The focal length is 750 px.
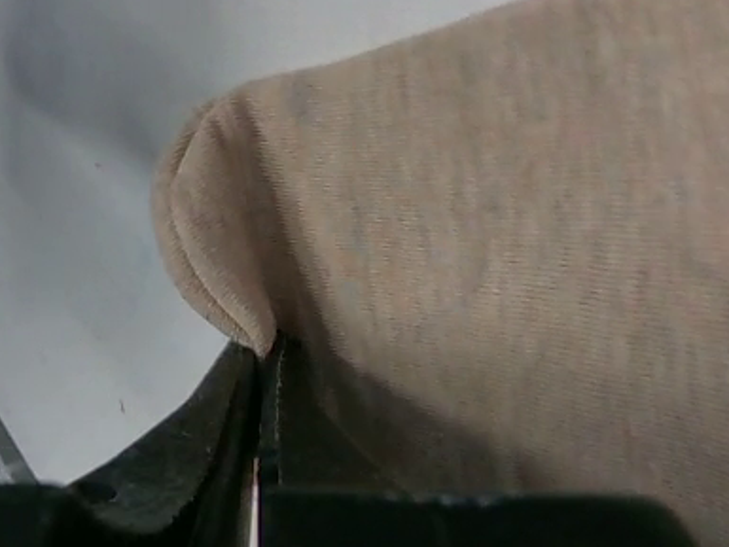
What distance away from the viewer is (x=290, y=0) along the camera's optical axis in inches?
5.44

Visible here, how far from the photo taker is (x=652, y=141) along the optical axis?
0.100 m

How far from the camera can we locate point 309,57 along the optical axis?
138 mm

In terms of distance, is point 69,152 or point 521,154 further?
point 69,152

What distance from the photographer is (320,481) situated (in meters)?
0.078

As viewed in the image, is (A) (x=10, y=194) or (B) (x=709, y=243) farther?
(A) (x=10, y=194)

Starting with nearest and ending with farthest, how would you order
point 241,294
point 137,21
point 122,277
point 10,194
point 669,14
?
point 669,14
point 241,294
point 137,21
point 122,277
point 10,194

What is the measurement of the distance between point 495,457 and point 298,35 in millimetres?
83

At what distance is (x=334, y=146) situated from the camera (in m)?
0.133

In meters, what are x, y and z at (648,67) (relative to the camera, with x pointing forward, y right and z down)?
(0.099, 0.036, -0.027)

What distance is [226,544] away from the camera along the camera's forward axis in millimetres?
42

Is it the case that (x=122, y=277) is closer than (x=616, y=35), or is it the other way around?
(x=616, y=35)

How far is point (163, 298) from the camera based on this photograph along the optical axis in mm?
187

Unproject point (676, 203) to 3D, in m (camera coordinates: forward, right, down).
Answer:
(0.100, 0.040, -0.009)

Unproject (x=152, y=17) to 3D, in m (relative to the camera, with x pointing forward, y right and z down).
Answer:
(0.168, -0.049, -0.059)

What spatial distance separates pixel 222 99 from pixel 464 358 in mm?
67

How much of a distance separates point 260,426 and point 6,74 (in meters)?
0.176

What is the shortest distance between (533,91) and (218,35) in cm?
7.4

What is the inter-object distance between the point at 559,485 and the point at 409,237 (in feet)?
0.151

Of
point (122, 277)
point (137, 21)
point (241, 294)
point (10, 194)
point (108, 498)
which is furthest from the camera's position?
point (10, 194)

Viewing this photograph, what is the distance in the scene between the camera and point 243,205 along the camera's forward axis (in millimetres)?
144

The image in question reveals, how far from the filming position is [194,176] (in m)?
0.142
